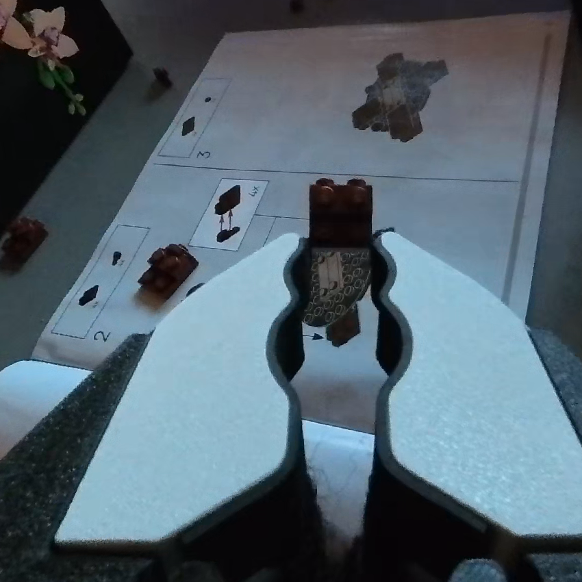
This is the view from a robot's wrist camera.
> The spot at (144, 67) from the spot at (534, 214), distance, in meters? Roughly is fine.
0.23
> The spot at (50, 441) from the spot at (74, 485), distance, in meters? Roughly is fine.
0.01
> The spot at (106, 144) from the spot at (259, 410), distance, in meters? Roughly is fine.
0.24
> the spot at (259, 410) further from lens than the spot at (534, 214)
True or false?
False.
> How much distance separates the camera from the spot at (444, 332), in meters? Roughly is fine.
0.09
> For the spot at (74, 485) and the spot at (144, 67), which is farther from the camera?
spot at (144, 67)
> Tell me the distance from the viewpoint to the spot at (50, 441). [meters] Roughly is fine.
0.08
> Is the camera more than 0.2 m away from the spot at (106, 144)? True or false?
True.
